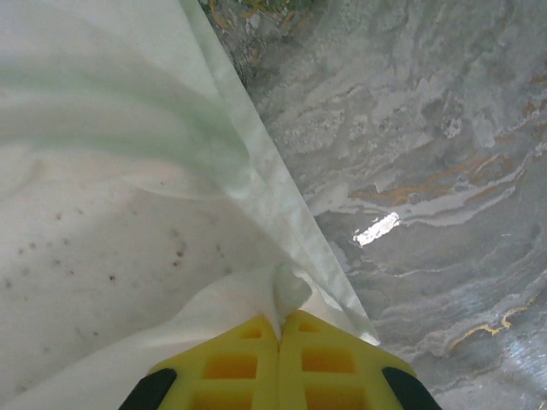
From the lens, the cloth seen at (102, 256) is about 15.8 centimeters away.
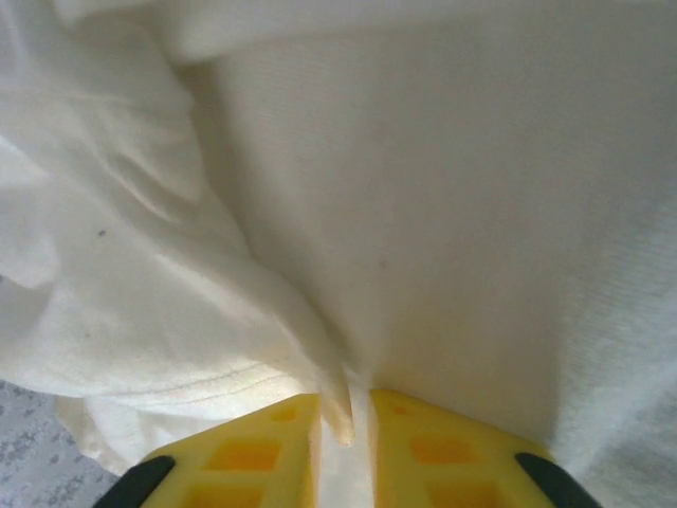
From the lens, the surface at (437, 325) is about 7.5 centimeters away.
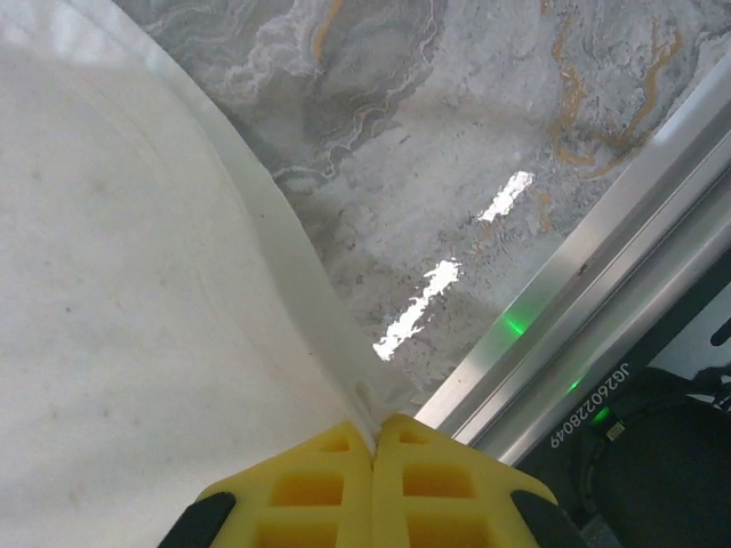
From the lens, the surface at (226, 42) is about 13.5 centimeters away.
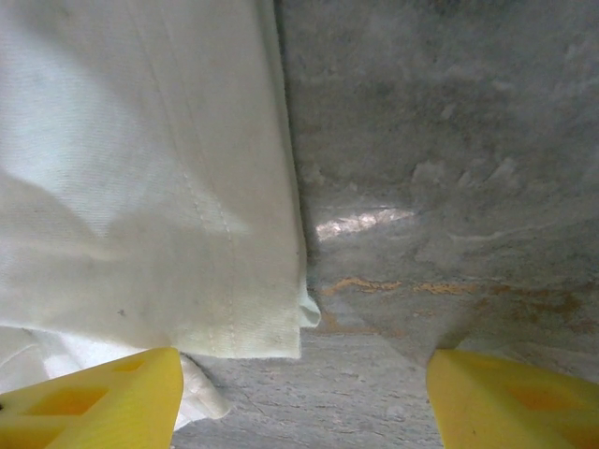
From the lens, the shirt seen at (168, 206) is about 8.3 centimeters away.
